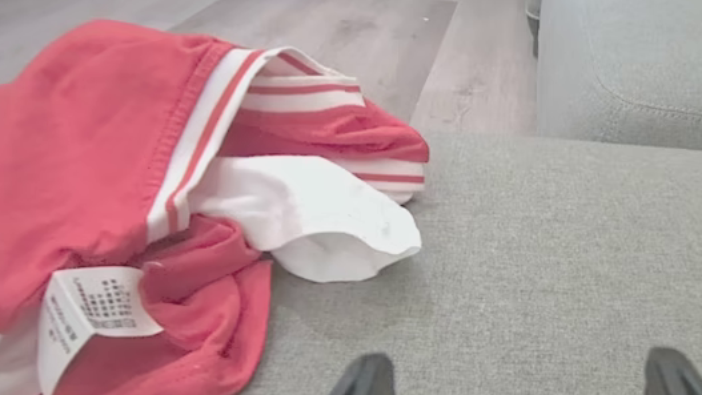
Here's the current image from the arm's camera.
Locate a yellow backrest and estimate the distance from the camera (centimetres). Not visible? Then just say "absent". absent
